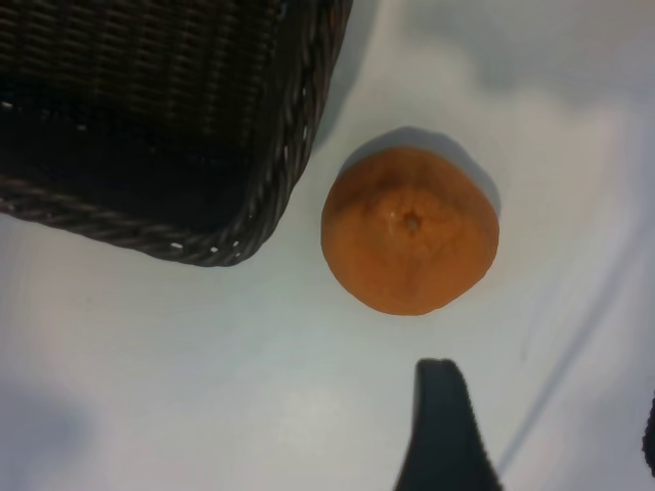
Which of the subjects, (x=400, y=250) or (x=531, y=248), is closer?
(x=400, y=250)

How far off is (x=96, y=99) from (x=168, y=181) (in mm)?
88

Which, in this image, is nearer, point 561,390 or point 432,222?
point 432,222

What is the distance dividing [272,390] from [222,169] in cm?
14.6

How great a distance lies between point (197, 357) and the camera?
1.128 ft

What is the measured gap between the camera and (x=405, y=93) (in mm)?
320

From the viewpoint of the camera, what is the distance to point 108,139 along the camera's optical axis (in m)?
0.33

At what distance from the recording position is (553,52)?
312 mm

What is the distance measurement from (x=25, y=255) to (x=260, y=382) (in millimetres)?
176

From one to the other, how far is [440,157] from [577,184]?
0.09m

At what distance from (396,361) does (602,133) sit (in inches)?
7.26

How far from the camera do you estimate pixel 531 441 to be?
12.94 inches

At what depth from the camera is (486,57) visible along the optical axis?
1.032 ft

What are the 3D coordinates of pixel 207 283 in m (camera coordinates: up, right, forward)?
(-0.032, -0.080, 0.339)

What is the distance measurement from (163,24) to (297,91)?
14.3 cm

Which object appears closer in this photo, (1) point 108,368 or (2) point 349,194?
(2) point 349,194

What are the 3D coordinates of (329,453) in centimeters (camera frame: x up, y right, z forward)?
(-14.3, -0.1, 34.2)

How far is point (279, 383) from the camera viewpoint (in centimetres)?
34.1

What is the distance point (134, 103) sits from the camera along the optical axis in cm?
33.3

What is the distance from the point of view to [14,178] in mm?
253

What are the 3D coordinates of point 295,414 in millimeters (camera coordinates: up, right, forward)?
(-117, -23, 342)
